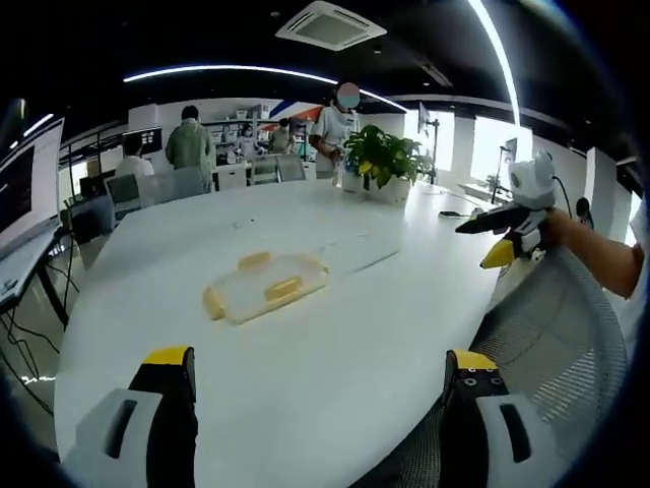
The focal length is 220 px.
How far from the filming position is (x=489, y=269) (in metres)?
0.39

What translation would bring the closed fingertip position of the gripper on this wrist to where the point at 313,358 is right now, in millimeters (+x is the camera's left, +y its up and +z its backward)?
(8, -67, -90)

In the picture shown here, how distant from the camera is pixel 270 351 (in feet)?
0.72

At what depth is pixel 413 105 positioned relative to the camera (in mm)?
5078

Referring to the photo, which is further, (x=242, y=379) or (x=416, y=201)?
(x=416, y=201)

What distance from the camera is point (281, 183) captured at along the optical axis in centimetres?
125.7

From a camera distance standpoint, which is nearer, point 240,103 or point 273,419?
point 273,419

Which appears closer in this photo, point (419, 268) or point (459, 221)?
point (419, 268)

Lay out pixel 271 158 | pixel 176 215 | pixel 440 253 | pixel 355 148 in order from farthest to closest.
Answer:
1. pixel 271 158
2. pixel 355 148
3. pixel 176 215
4. pixel 440 253

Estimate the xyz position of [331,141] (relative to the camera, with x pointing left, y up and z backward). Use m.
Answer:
(-0.073, 0.874, -1.568)

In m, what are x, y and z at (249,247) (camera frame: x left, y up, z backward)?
(0.159, 0.007, -0.449)

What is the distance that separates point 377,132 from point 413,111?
247.87 inches

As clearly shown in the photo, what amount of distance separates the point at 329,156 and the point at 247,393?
161.4 centimetres

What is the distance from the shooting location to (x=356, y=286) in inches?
13.40

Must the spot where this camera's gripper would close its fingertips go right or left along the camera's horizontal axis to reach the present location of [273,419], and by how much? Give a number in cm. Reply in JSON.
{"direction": "left", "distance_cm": 4.1}

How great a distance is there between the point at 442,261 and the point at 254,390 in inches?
17.04

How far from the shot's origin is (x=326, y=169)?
1.59 m

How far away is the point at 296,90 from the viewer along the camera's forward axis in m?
5.20

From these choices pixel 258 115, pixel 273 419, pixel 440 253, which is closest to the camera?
pixel 273 419

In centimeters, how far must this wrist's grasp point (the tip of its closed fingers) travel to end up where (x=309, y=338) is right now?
13.0

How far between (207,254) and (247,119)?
6.73 m

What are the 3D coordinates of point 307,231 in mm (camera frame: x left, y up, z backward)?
(39, 50, -545)

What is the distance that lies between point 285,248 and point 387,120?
23.950 feet

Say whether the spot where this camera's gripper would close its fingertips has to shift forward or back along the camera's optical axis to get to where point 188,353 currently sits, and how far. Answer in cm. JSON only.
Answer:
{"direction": "back", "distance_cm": 3.8}

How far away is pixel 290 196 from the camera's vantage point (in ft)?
2.98

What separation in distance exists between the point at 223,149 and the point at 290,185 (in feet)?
18.20

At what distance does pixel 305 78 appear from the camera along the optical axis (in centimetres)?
459.5
